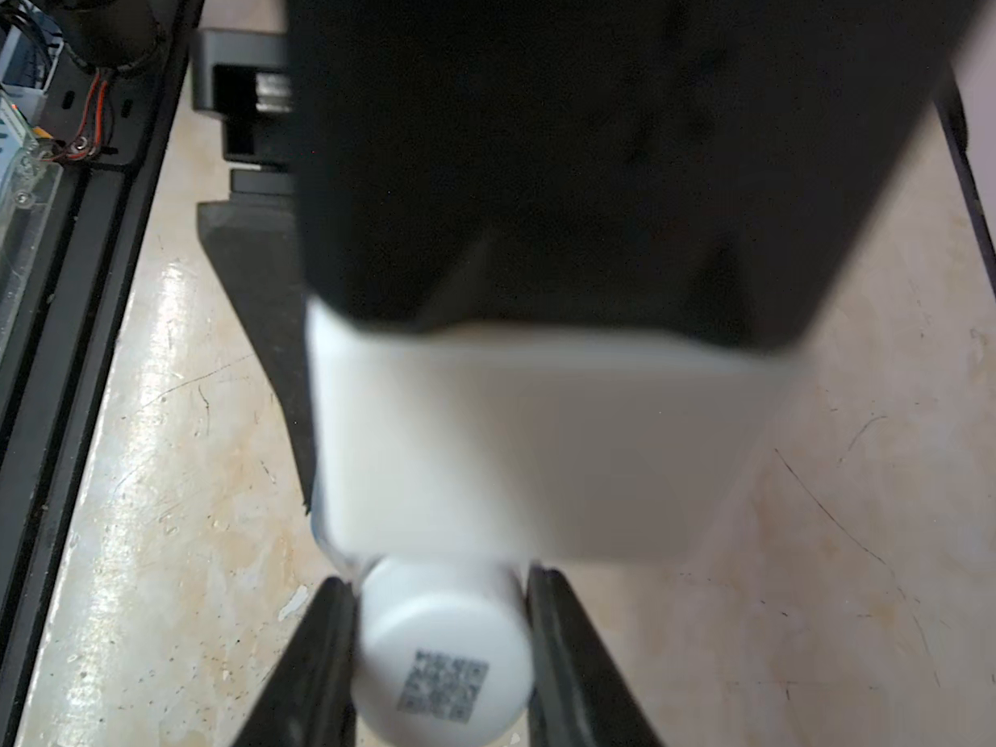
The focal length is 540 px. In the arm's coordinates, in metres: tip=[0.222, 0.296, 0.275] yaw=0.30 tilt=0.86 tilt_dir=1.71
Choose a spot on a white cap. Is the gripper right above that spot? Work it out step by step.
White cap: at (442, 661)
Spot straight below the gripper: (440, 603)
Error right in the image ≈ -0.001 m
Error up in the image ≈ -0.007 m
Image right, in the arm's axes = (cos(yaw), sin(yaw)) = (cos(0.30), sin(0.30)) = (0.955, 0.296)
Image up, in the arm's axes = (-sin(yaw), cos(yaw)) = (-0.296, 0.955)
Move = error right · image right + error up · image up = -0.001 · (0.955, 0.296) + (-0.007) · (-0.296, 0.955) = (0.001, -0.007) m
New position = tip + move = (0.222, 0.296) + (0.001, -0.007) = (0.223, 0.289) m
Distance to move = √(0.001² + (-0.007)²) = 0.007 m
Lined up (within 0.02 m)? 0.007 < 0.02, so yes
